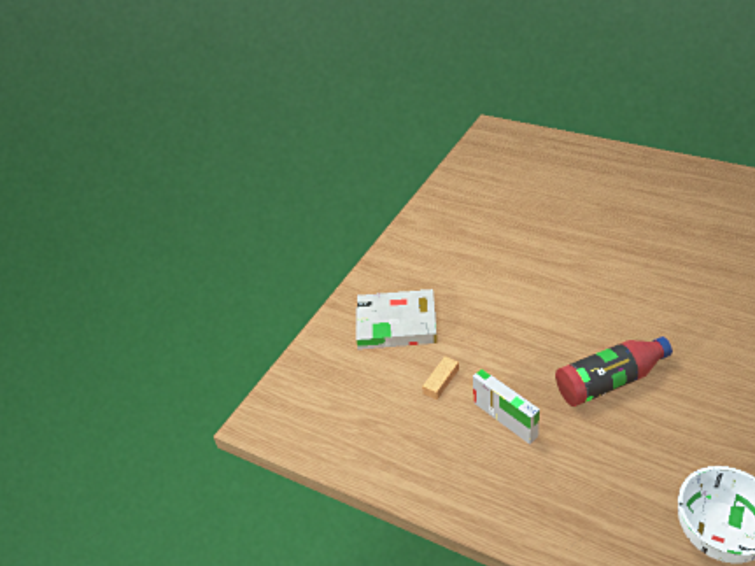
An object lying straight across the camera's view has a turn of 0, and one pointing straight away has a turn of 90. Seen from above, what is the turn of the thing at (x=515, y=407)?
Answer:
48°
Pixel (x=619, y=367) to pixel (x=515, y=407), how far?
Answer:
163mm
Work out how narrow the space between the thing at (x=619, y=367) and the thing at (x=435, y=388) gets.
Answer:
142mm
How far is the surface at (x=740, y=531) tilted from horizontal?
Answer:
0°
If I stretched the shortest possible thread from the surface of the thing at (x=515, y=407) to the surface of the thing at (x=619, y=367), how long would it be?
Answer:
66mm
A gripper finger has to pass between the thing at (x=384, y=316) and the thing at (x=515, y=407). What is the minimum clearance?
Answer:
123mm
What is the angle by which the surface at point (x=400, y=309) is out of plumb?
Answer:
90°
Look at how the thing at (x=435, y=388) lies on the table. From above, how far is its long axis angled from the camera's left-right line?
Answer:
56°
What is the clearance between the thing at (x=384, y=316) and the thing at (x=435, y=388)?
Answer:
45mm
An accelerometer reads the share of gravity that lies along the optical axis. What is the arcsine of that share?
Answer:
42°
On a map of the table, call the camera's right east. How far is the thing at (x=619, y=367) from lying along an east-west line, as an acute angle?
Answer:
22°
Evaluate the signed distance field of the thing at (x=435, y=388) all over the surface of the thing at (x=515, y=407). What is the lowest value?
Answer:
48mm
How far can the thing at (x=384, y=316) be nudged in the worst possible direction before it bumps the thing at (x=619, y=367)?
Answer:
192mm
